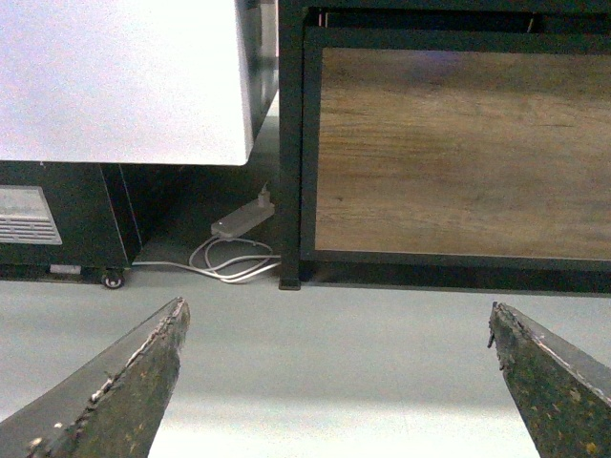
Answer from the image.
- What's the camera depth reading for the point at <605, 368> (cm)? Number only.
= 7.3
- How far is the point at <354, 207> from me, looking through this camera (cm)? Number only.
= 76.4
- Work out how far the point at <357, 115> is from the point at <535, 421>. Measure in cm. Number only.
= 63.1
- Estimate how far from the lens the point at <590, 114> is. Measure in cm. Number only.
= 64.7
